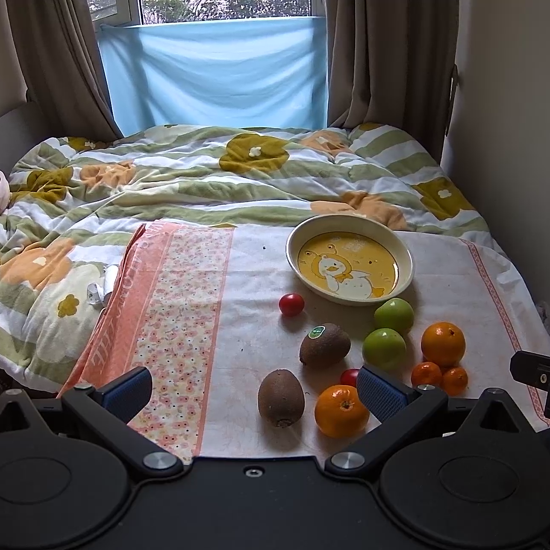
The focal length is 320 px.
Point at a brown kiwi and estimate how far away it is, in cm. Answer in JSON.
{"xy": [281, 394], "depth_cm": 32.0}
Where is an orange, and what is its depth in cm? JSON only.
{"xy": [442, 342], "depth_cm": 34.0}
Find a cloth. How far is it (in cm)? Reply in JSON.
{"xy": [390, 53], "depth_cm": 95.9}
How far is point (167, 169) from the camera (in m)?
1.09
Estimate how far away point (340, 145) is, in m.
1.22
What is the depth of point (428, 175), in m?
1.01
